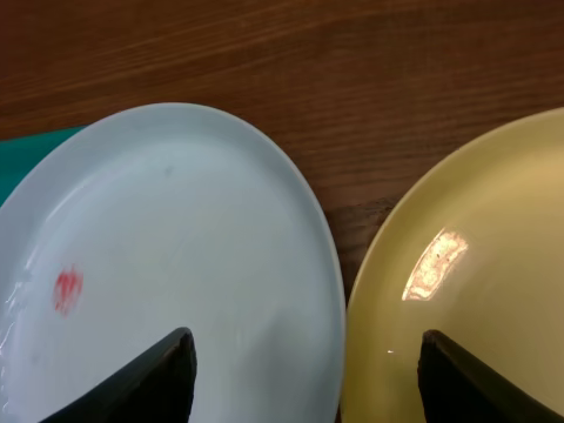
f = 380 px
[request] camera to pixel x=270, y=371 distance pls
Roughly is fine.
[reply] Approximately 6 in.
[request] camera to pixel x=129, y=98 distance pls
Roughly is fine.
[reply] Approximately 9 in.
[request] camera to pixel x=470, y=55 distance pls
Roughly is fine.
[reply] Approximately 7 in.
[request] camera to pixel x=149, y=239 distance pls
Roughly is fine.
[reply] Approximately 7 in.
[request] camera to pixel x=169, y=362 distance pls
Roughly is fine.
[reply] Approximately 3 in.
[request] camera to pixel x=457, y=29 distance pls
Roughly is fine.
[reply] Approximately 7 in.
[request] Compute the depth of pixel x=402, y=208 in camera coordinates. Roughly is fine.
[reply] Maybe 6 in.
